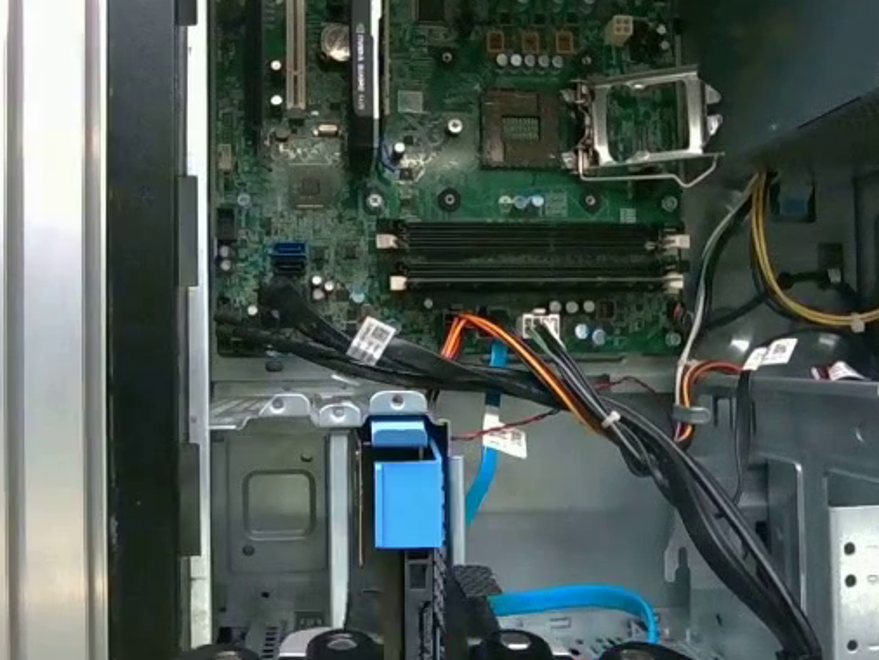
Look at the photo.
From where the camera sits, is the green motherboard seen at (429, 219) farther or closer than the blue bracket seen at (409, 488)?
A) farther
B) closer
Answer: A)
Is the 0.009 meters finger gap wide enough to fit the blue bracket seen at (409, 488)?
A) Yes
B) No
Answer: B)
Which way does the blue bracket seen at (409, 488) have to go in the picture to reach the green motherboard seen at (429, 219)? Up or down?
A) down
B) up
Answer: B)
